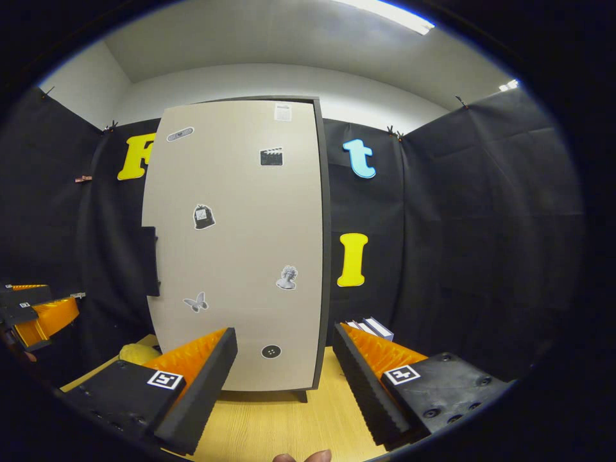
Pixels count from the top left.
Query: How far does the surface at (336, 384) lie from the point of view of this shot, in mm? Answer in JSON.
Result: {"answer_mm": 538}
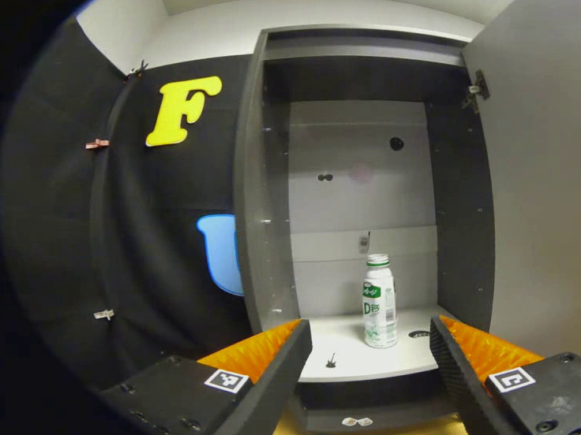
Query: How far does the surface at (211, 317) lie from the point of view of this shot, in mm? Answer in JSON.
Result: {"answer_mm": 800}
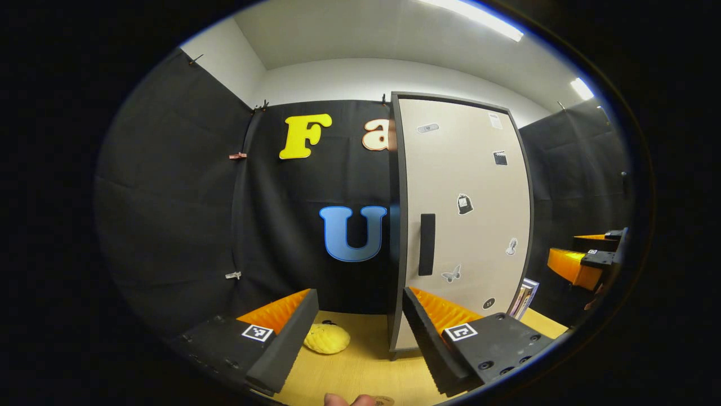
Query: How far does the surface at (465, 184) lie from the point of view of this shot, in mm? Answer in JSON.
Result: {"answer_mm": 354}
